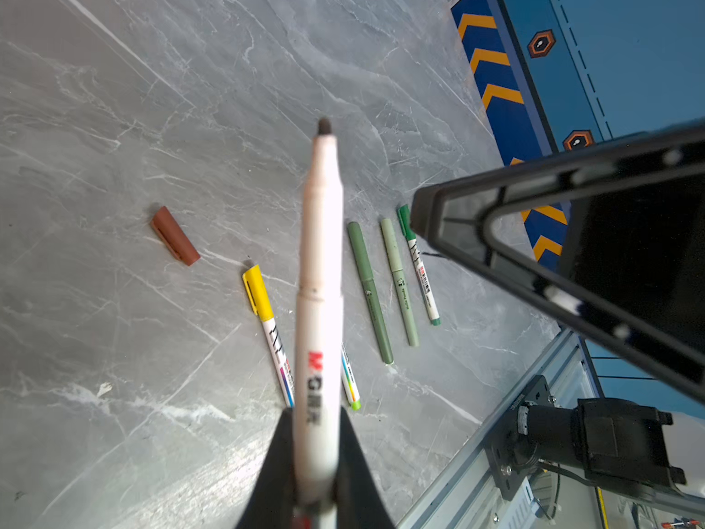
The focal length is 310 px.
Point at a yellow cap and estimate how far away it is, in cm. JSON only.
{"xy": [256, 291], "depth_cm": 24.3}
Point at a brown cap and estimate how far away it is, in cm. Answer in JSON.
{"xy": [171, 234], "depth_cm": 21.6}
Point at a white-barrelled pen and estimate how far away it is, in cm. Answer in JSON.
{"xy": [317, 331], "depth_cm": 6.3}
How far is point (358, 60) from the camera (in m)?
0.414
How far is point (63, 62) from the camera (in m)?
0.211
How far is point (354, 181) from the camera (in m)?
0.352
